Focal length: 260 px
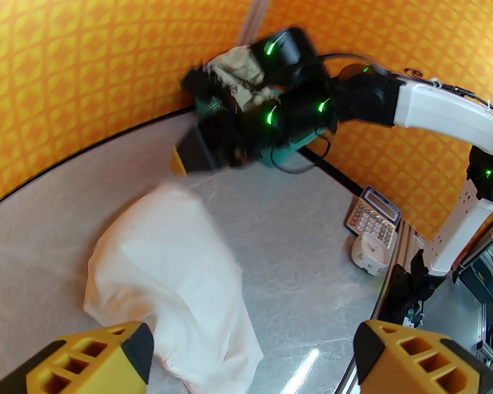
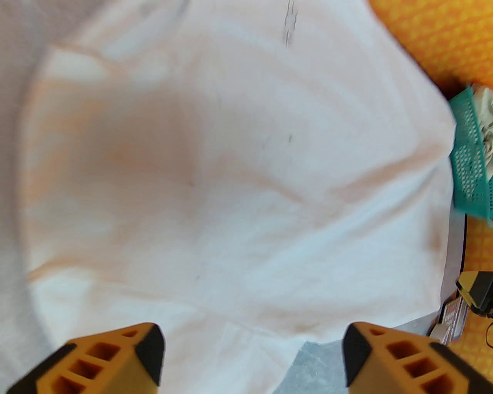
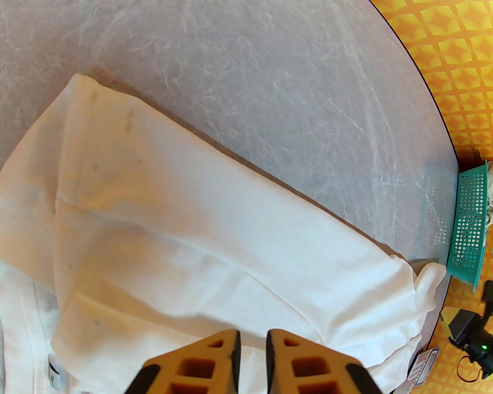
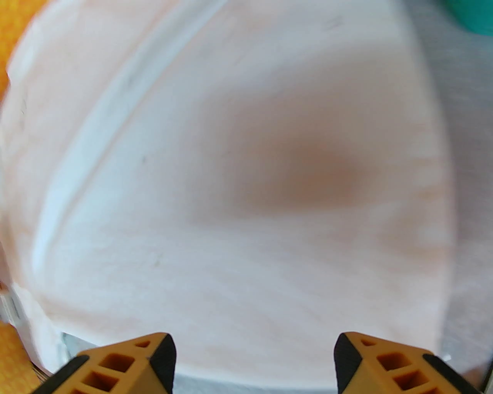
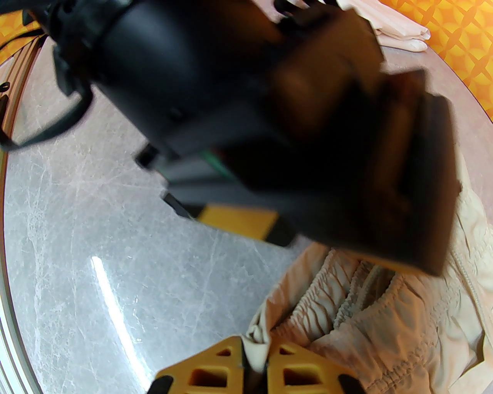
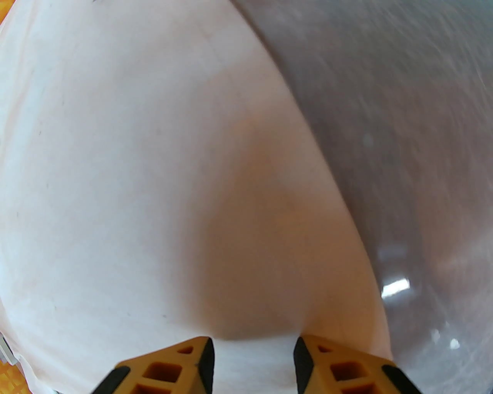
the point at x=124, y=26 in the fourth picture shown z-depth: 171 mm
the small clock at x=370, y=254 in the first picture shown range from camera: 485 mm
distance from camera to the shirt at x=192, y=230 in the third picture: 139 mm
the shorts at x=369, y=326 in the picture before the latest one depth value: 136 mm
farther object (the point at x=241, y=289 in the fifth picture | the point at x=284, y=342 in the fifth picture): the point at x=241, y=289 in the fifth picture
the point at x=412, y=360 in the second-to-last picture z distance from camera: 133 mm
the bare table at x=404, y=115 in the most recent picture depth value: 66 mm
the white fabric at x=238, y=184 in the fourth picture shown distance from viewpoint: 149 mm
